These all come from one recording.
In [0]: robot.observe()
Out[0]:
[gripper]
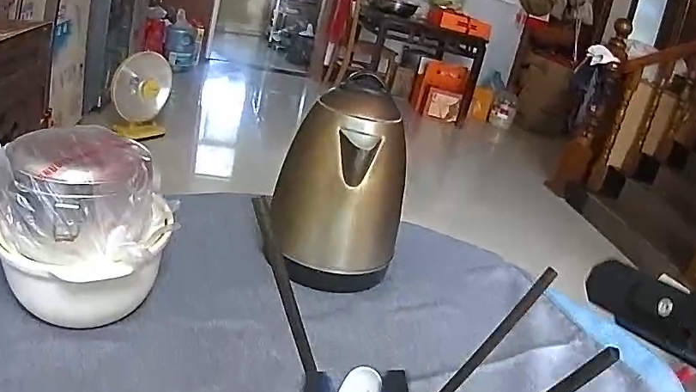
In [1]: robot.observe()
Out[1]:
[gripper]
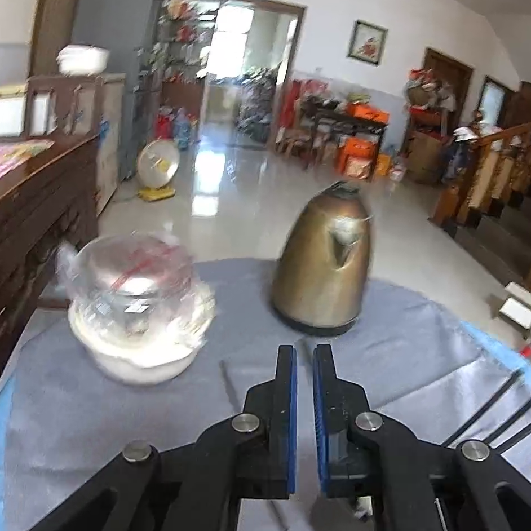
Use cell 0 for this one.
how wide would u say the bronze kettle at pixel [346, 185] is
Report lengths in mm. 138 millimetres
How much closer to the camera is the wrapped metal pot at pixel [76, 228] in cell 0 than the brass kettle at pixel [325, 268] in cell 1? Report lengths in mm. 110 millimetres
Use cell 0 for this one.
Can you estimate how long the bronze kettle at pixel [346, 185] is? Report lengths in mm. 242 millimetres
